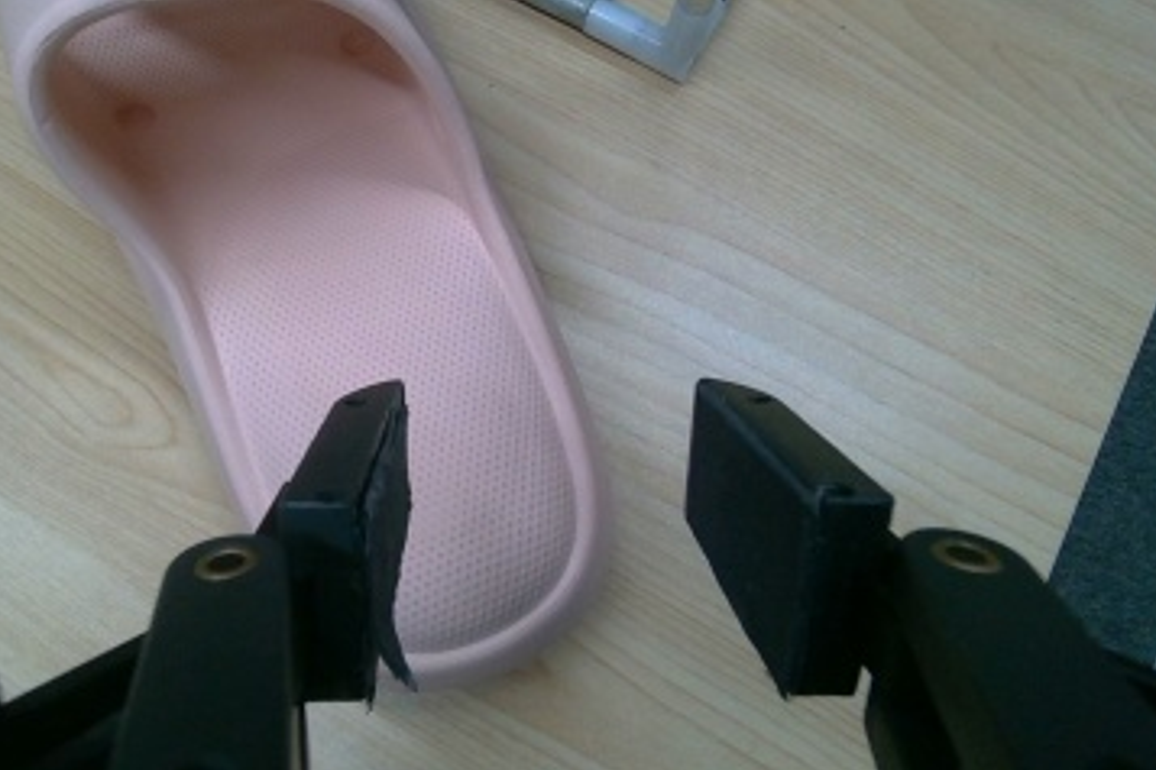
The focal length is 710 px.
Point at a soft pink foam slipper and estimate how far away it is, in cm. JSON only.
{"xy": [247, 118], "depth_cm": 19.4}
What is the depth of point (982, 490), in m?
0.188
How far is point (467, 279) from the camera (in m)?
0.170
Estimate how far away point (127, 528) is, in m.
0.184
